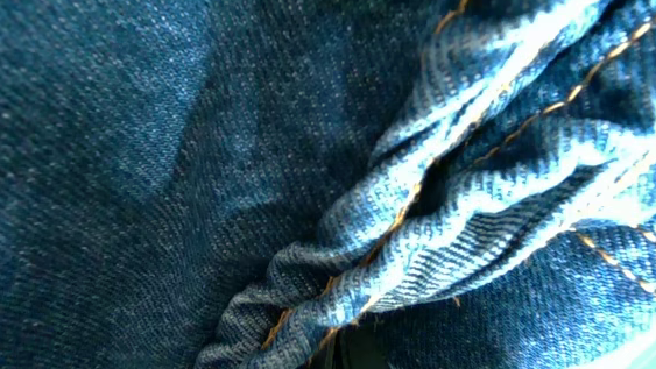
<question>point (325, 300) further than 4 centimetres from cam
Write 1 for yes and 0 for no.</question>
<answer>1</answer>
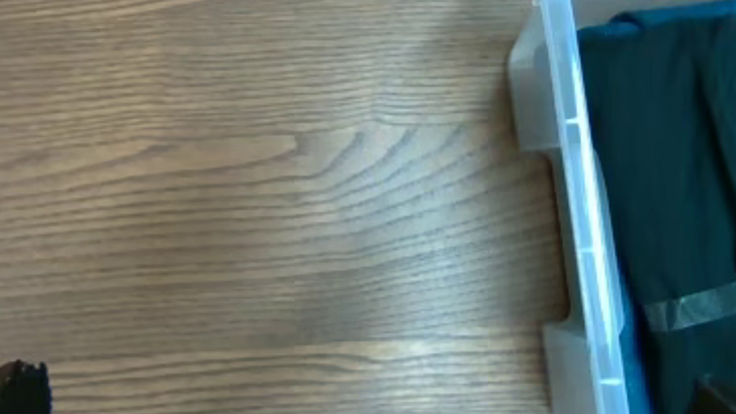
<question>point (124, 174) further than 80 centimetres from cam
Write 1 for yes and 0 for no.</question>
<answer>0</answer>
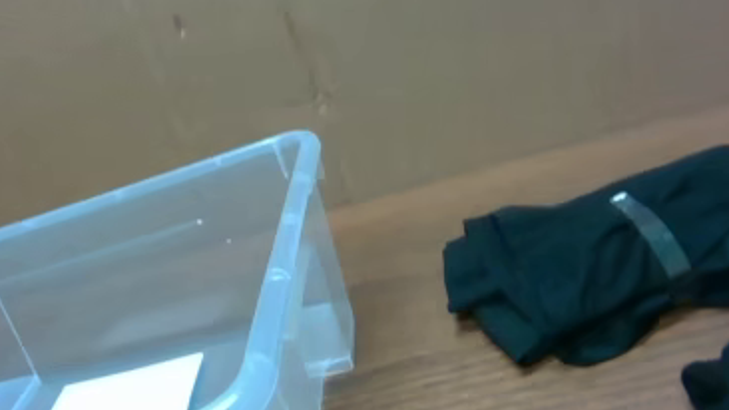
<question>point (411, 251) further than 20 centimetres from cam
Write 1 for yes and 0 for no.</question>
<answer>1</answer>
